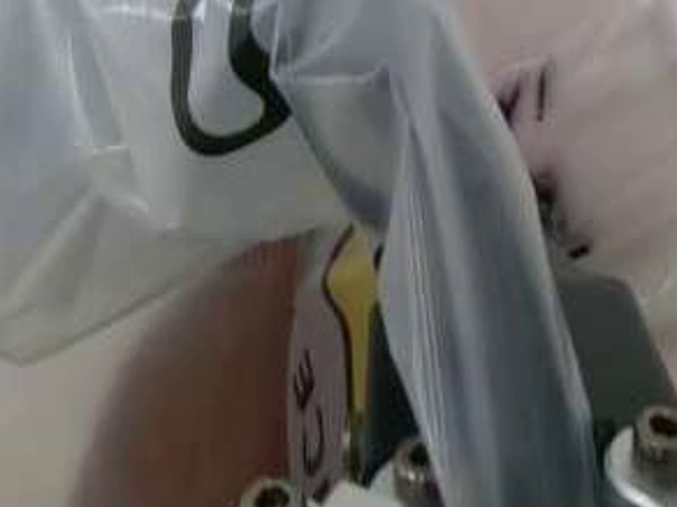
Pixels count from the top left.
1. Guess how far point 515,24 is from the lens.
343 mm
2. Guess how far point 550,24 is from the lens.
338 mm
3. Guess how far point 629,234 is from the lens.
366 mm
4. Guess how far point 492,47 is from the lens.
350 mm
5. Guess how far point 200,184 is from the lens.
117 mm
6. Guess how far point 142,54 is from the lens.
108 mm
